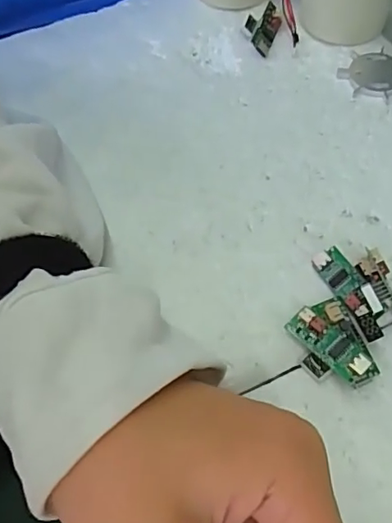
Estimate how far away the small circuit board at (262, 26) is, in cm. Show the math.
Endpoints: (247, 16), (270, 50)
Physical size ~ 2.5 cm
Apparent size = sqrt((270 - 247)**2 + (50 - 16)**2) = 41 px
Focal length ~ 530 px
Depth = focal length * physical size / apparent size = 530 * 2.5 / 41 = 32.3 cm
